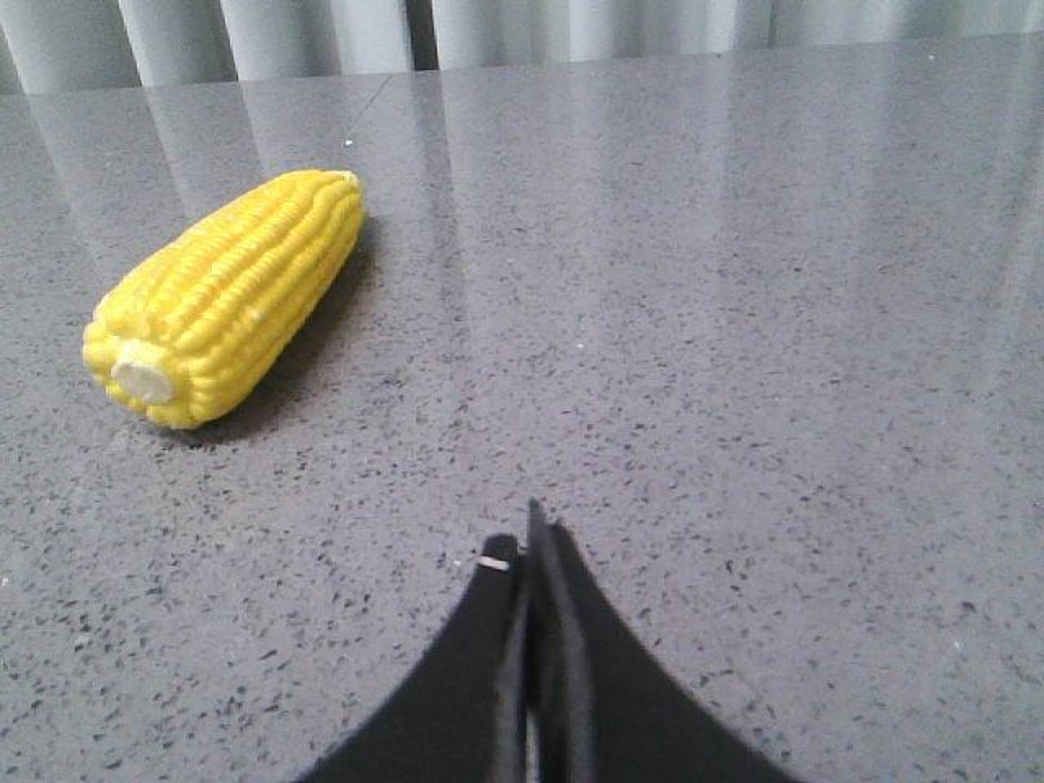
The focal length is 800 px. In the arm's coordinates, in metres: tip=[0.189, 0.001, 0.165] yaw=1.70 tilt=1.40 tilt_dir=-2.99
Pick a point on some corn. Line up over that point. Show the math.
Corn: at (198, 322)
Going straight down, the gripper lands: below the picture
Gap right in the picture ~ -0.098 m
Gap up in the picture ~ 0.124 m
Picture right, in the arm's axes = (cos(yaw), sin(yaw)) = (cos(1.70), sin(1.70)) = (-0.129, 0.992)
Picture up, in the arm's axes = (-sin(yaw), cos(yaw)) = (-0.992, -0.129)
Move = gap right * picture right + gap up * picture up = -0.098 * (-0.129, 0.992) + 0.124 * (-0.992, -0.129) = (-0.110, -0.113) m
Goal = tip + move = (0.189, 0.001) + (-0.110, -0.113) = (0.079, -0.112) m
Length of the move = sqrt((-0.110)**2 + (-0.113)**2) = 0.158 m
Already lined up (within 0.02 m)? 0.158 >= 0.02, so no
